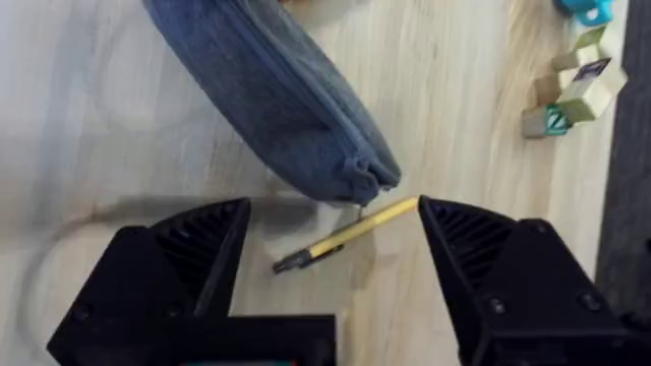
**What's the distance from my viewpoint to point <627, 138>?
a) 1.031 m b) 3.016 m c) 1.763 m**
c)

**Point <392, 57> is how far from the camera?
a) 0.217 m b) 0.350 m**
b)

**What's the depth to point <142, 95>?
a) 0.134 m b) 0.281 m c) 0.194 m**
b)

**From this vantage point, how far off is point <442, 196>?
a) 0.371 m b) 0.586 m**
a)

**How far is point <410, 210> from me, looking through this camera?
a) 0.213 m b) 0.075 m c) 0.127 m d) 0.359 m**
d)

